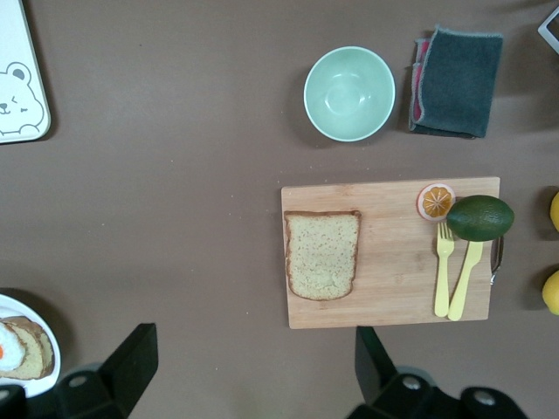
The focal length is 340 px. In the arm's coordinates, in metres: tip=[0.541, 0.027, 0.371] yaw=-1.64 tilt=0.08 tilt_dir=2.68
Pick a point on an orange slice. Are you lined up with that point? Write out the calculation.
Orange slice: at (438, 196)
Going straight down, the gripper lands at: (280, 203)
Offset right in the image ≈ 0.239 m
Offset up in the image ≈ 0.012 m
Image right, in the arm's axes = (cos(yaw), sin(yaw)) = (cos(-1.64), sin(-1.64)) = (-0.069, -0.998)
Image up, in the arm's axes = (-sin(yaw), cos(yaw)) = (0.998, -0.069)
Move = offset right · image right + offset up · image up = 0.239 · (-0.069, -0.998) + 0.012 · (0.998, -0.069) = (-0.005, -0.239) m
Goal = tip + move = (0.541, 0.027) + (-0.005, -0.239) = (0.536, -0.212) m
Length of the move = √((-0.005)² + (-0.239)²) = 0.239 m
Lined up (within 0.02 m)? 0.239 ≥ 0.02, so no
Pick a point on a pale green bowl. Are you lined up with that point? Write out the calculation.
Pale green bowl: at (350, 91)
Going straight down, the gripper lands at: (280, 203)
Offset right in the image ≈ 0.103 m
Offset up in the image ≈ 0.165 m
Image right, in the arm's axes = (cos(yaw), sin(yaw)) = (cos(-1.64), sin(-1.64)) = (-0.069, -0.998)
Image up, in the arm's axes = (-sin(yaw), cos(yaw)) = (0.998, -0.069)
Move = offset right · image right + offset up · image up = 0.103 · (-0.069, -0.998) + 0.165 · (0.998, -0.069) = (0.158, -0.114) m
Goal = tip + move = (0.541, 0.027) + (0.158, -0.114) = (0.699, -0.087) m
Length of the move = √(0.158² + (-0.114)²) = 0.195 m
Lined up (within 0.02 m)? 0.195 ≥ 0.02, so no
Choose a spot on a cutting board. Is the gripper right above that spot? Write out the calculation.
Cutting board: at (393, 292)
Going straight down, the gripper lands at: (280, 203)
Offset right in the image ≈ 0.183 m
Offset up in the image ≈ -0.148 m
Image right, in the arm's axes = (cos(yaw), sin(yaw)) = (cos(-1.64), sin(-1.64)) = (-0.069, -0.998)
Image up, in the arm's axes = (-sin(yaw), cos(yaw)) = (0.998, -0.069)
Move = offset right · image right + offset up · image up = 0.183 · (-0.069, -0.998) + (-0.148) · (0.998, -0.069) = (-0.160, -0.172) m
Goal = tip + move = (0.541, 0.027) + (-0.160, -0.172) = (0.381, -0.145) m
Length of the move = √((-0.160)² + (-0.172)²) = 0.235 m
Lined up (within 0.02 m)? 0.235 ≥ 0.02, so no
